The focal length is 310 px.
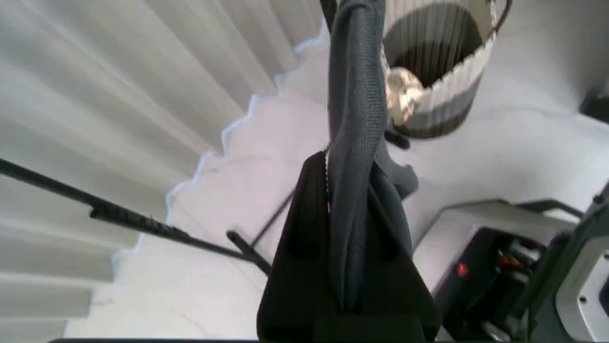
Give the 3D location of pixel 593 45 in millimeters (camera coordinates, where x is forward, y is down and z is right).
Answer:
(1184, -494, 1125)

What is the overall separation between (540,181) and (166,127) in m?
1.441

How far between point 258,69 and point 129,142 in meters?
0.638

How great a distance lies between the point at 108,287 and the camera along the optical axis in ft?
4.715

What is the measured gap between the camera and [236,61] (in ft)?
4.568

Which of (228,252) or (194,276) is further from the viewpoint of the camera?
(194,276)

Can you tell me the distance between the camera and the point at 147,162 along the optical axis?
4.432 ft

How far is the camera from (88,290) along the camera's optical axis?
4.668 feet

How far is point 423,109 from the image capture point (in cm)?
92.2

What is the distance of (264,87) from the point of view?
5.096 ft

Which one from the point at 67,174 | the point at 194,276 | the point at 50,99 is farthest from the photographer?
the point at 194,276

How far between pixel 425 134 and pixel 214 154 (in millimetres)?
984

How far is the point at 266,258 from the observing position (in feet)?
4.109

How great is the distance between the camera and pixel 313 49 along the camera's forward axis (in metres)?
1.621

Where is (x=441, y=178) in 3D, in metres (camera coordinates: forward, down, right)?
(1.158, 0.021, 0.521)

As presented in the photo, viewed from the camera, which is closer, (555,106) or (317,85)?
(555,106)

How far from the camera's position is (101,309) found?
1.405m

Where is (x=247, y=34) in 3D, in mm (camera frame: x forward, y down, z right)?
(1337, -599, -233)

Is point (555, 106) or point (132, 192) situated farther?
point (132, 192)

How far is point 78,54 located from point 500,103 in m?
1.490

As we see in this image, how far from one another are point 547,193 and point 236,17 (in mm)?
1319

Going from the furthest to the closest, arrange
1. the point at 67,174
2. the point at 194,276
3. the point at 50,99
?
the point at 194,276 > the point at 67,174 > the point at 50,99

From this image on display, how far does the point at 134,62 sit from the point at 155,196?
64.2 cm
